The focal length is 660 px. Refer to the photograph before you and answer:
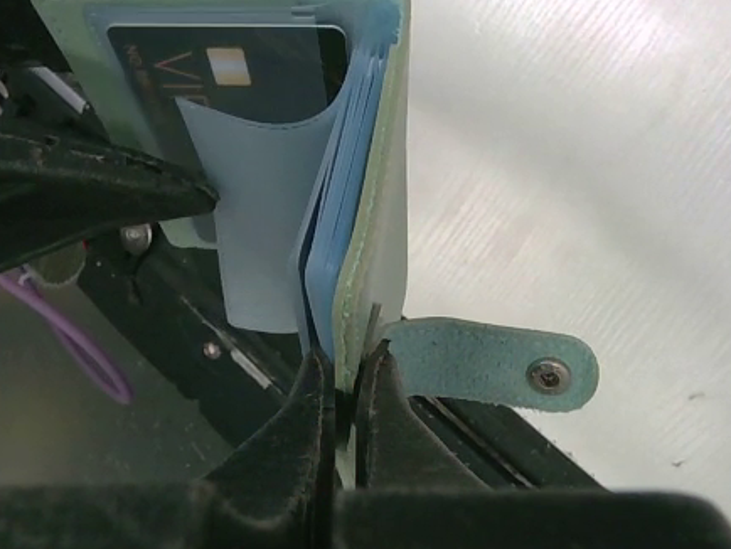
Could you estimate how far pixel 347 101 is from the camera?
4.94 inches

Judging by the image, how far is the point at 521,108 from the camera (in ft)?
1.10

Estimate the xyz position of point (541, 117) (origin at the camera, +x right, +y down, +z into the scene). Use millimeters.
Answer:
(89, -79, 332)

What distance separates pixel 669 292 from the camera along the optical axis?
31.2 centimetres

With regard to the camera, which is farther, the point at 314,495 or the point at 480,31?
the point at 480,31

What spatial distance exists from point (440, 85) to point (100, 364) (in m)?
0.34

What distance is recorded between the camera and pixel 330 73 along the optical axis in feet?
0.47

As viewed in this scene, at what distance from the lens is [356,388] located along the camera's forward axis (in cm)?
12.0

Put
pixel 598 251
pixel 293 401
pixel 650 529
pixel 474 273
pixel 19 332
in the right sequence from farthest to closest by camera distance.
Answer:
1. pixel 19 332
2. pixel 474 273
3. pixel 598 251
4. pixel 293 401
5. pixel 650 529

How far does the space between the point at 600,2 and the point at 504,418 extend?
0.22m

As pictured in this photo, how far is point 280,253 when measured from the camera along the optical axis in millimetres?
177

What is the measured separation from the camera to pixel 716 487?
313mm

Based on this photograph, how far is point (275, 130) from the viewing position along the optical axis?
154mm

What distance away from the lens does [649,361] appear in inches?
12.65

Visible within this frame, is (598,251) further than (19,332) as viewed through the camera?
No

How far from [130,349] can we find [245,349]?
109 millimetres

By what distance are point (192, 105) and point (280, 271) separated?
50 millimetres

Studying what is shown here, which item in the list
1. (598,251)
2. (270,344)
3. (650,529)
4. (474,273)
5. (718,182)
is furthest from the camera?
(270,344)

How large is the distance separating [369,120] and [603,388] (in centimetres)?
25.8

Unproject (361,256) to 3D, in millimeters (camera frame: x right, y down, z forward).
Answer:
(-1, -3, 110)

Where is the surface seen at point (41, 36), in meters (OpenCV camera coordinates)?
(-0.079, -0.058, 0.162)

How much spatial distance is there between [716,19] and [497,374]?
0.23m

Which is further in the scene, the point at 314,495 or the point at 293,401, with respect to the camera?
the point at 293,401
